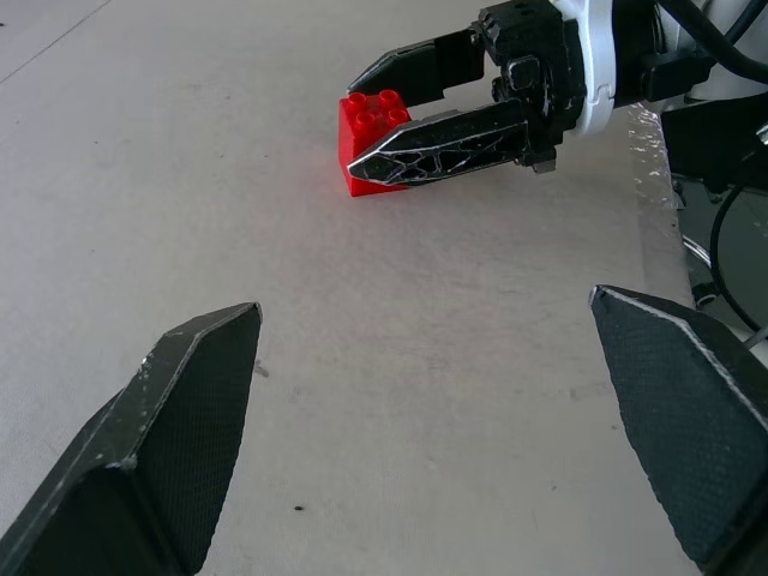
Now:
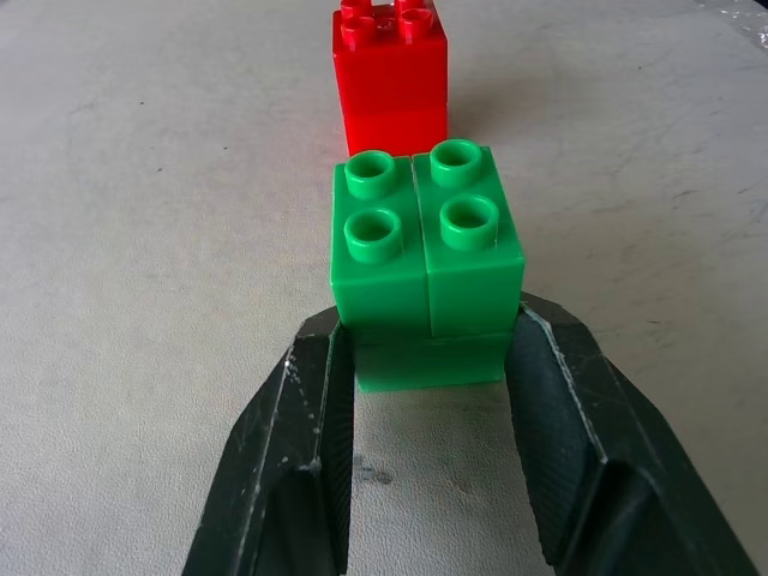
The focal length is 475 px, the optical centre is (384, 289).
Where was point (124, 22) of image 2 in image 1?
[239, 19]
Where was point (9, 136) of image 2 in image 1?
[139, 92]
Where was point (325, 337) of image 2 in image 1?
on the gripper
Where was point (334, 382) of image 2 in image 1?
on the gripper
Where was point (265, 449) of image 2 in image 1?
on the gripper
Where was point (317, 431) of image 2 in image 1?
on the gripper
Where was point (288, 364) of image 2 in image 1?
on the gripper
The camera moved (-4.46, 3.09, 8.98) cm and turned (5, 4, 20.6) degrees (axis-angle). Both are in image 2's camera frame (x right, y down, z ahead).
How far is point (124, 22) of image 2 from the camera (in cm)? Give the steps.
Same point in image 1: (239, 19)
Lens distortion: small
Corrected for the turn = (239, 19) rotated by (-5, -4, -20.6) degrees = (130, 136)
Disparity in y = 136 − 22 = 114 px
Pixels from centre = 136 − 289 = -153 px
Depth = (focal length × move down − pixels from centre × move ahead) / disparity = (475 × 3.09 − (-153) × 8.98) / 114 = (1467.75 − (-1373.94)) / 114 = 2841.69 / 114 = 24.9 cm
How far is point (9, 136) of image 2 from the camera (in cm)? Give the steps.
Same point in image 1: (139, 92)
Lens distortion: too large to triangulate
Estimated depth ≈ 19.1 cm
